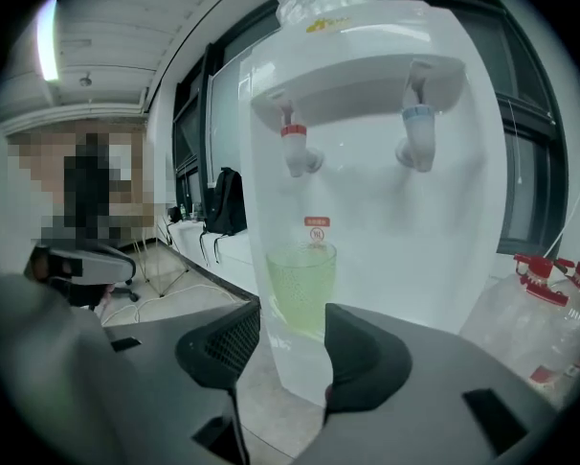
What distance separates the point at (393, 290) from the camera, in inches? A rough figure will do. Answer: ~6in
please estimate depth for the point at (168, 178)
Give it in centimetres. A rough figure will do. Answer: ~168cm
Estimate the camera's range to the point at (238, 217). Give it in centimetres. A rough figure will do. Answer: ~96cm
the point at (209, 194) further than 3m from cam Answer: no
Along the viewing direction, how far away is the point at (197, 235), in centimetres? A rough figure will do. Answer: ~99cm
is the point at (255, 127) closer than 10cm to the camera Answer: no
